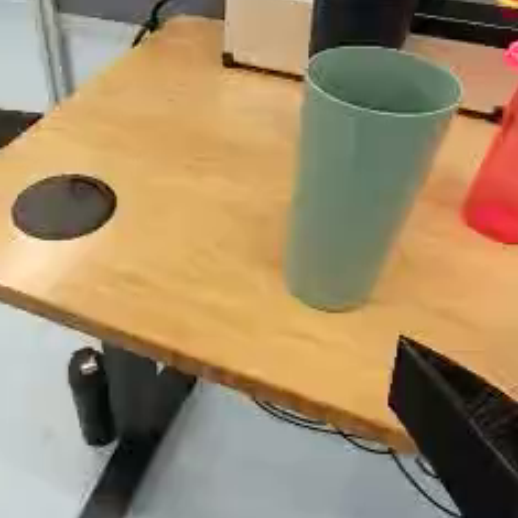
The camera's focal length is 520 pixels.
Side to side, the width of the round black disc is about 9.4 cm.
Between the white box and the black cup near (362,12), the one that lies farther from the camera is the white box.
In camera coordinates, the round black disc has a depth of 47.4 cm.
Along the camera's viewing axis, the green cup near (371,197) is 30.8 cm out.
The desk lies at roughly 51.5 cm from the camera.
